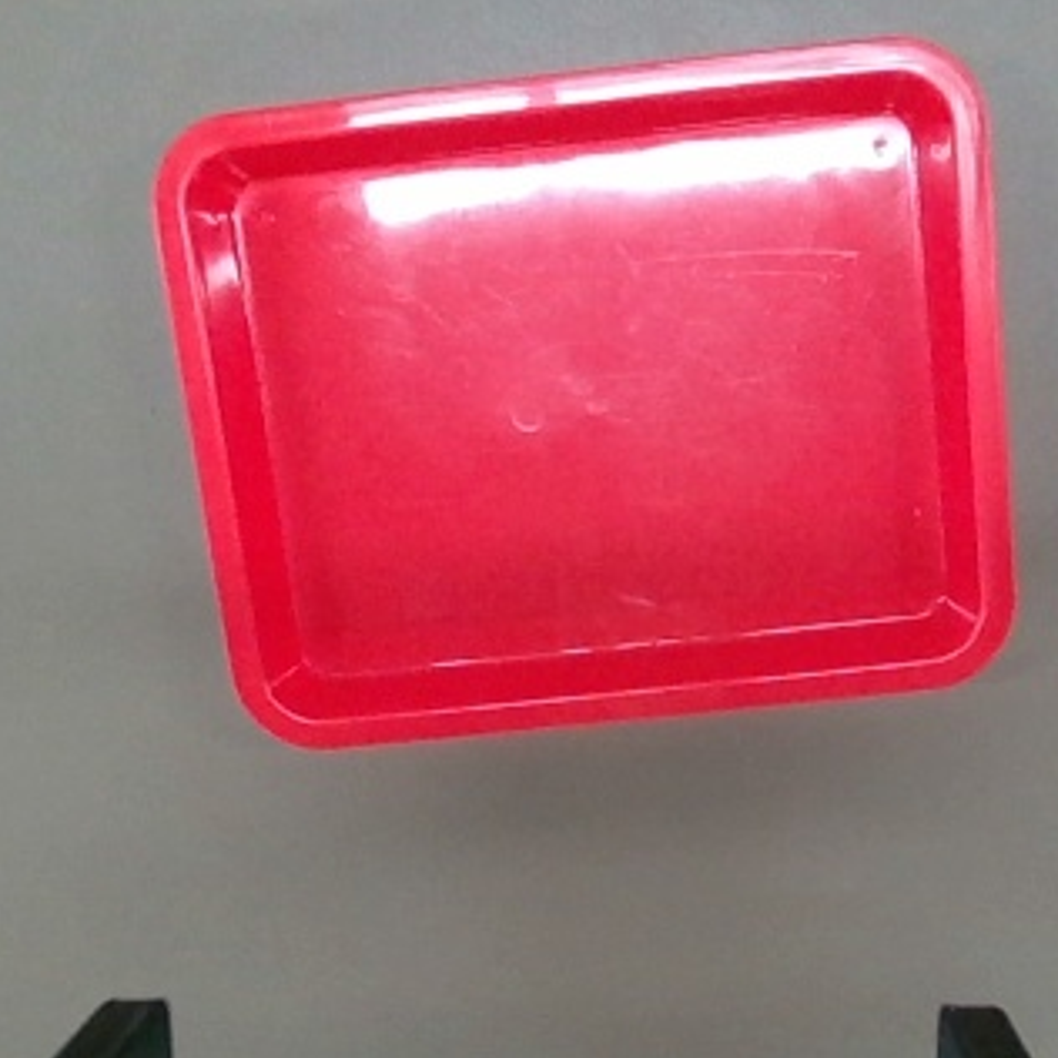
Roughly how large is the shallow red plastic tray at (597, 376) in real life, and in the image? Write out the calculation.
Physical size ~ 32.9 cm
Opposite edges: (194, 440), (996, 353)
Size in pixels = sqrt((996 - 194)**2 + (440 - 353)**2) = 807 px
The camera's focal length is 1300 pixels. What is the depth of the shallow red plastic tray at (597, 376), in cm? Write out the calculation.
Distance from the camera = focal length * physical size / size in pixels = 1300 * 32.9 / 807 = 53.0 cm
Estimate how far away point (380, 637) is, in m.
0.575
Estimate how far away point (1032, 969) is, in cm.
60.2
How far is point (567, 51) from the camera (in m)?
0.529
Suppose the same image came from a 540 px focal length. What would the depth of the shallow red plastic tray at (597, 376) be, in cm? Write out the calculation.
Distance from the camera = focal length * physical size / size in pixels = 540 * 32.9 / 807 = 22.0 cm
